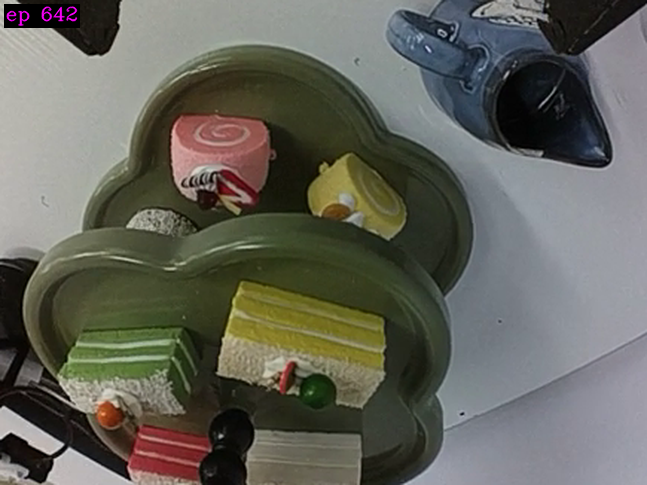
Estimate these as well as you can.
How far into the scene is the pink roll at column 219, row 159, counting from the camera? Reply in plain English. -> I'd estimate 0.271m.
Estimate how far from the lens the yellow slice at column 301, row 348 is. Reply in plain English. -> Estimated at 0.192m.
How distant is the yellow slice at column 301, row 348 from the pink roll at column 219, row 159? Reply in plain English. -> Around 0.127m.
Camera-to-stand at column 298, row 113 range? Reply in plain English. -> It's about 0.299m away.
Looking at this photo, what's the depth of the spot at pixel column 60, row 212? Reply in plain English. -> Roughly 0.354m from the viewpoint.
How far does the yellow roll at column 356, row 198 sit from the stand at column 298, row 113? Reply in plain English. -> Around 0.063m, point to point.
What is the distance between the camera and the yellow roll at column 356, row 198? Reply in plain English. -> Looks like 0.288m.
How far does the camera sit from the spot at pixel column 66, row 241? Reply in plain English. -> Its depth is about 0.204m.
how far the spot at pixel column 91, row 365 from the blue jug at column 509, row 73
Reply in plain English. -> About 0.234m, straight-line.
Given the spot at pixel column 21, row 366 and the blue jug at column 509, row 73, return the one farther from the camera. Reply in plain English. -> the spot at pixel column 21, row 366
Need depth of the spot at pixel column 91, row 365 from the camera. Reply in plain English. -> The camera is 0.222m from the spot at pixel column 91, row 365.
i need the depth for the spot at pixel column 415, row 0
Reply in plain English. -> The camera is 0.260m from the spot at pixel column 415, row 0.
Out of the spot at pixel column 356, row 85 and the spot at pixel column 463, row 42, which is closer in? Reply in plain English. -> The spot at pixel column 463, row 42 is the nearer one.
